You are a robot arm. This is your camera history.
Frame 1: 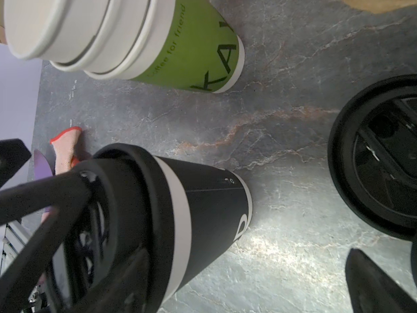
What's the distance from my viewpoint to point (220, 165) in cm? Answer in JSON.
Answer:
{"result_cm": 22.5}
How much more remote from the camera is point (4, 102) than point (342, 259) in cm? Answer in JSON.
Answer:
{"result_cm": 38.4}
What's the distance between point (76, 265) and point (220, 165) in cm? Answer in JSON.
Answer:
{"result_cm": 14.2}
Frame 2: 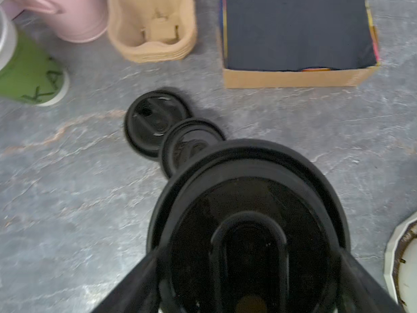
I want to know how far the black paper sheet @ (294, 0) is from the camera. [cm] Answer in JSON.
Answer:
{"result_cm": 28.3}
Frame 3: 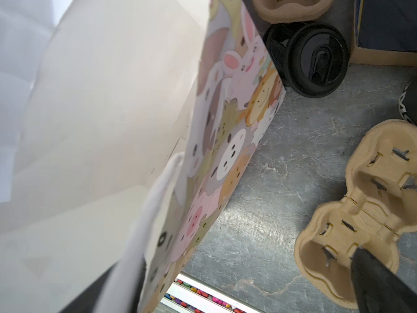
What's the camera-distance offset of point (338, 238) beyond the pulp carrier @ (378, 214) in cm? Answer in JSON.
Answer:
{"result_cm": 5.6}
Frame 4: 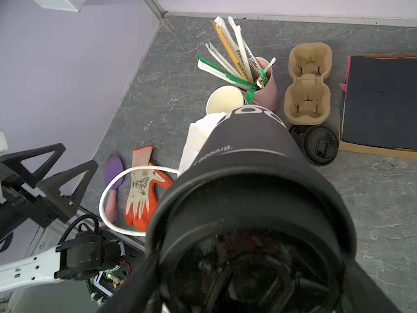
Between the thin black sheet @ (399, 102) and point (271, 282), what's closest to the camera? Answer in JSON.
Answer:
{"result": "point (271, 282)"}
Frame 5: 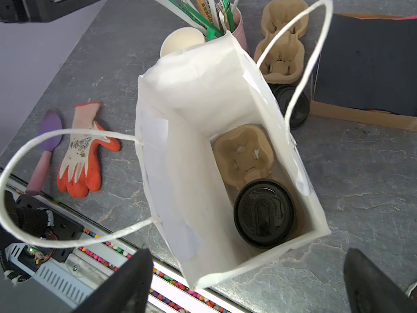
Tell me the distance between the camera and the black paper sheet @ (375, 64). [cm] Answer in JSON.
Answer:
{"result_cm": 37.9}
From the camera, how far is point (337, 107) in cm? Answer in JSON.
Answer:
{"result_cm": 38.8}
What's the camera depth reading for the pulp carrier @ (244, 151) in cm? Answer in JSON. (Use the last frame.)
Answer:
{"result_cm": 44.6}
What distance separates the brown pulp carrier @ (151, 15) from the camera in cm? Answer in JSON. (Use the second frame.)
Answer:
{"result_cm": 32.6}
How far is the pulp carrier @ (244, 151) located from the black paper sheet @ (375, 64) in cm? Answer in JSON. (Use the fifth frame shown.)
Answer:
{"result_cm": 30.1}
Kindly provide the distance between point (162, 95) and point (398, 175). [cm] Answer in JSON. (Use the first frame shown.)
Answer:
{"result_cm": 24.6}
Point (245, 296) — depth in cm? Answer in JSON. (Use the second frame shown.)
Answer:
{"result_cm": 8.9}
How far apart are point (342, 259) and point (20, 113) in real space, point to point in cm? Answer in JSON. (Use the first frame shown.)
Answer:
{"result_cm": 66.2}
